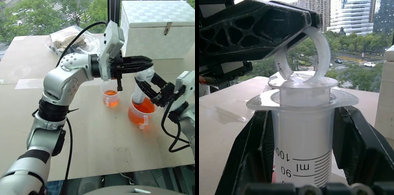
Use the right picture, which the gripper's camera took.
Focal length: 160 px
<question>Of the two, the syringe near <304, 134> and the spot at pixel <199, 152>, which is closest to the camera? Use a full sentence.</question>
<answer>The nearer to the camera, of the syringe near <304, 134> and the spot at pixel <199, 152>, is the syringe near <304, 134>.</answer>
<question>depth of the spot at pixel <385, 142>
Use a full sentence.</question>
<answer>The distance from the camera to the spot at pixel <385, 142> is 63 millimetres.</answer>
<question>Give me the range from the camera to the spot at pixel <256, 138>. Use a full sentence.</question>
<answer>The camera sees the spot at pixel <256, 138> at a depth of 65 millimetres.</answer>
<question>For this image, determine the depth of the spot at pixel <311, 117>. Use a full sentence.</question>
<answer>The estimated depth of the spot at pixel <311, 117> from the camera is 75 millimetres.</answer>
